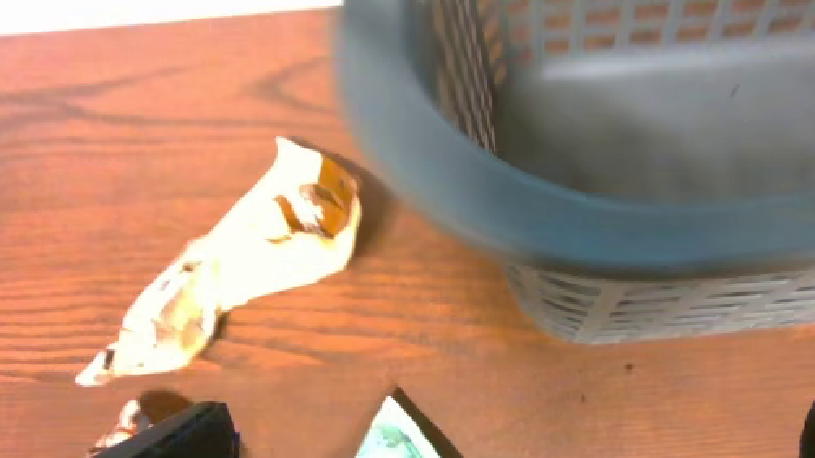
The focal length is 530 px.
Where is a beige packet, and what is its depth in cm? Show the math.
Pixel: (278, 244)
Edges: (162, 371), (342, 168)
Apparent size = √((342 - 162)² + (371 - 168)²) = 271 px
True size ≈ 18.4 cm
Depth = focal length × true size / apparent size = 530 × 18.4 / 271 = 36.0 cm
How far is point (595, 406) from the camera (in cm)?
35.3
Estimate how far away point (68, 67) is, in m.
0.495
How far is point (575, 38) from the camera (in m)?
0.406
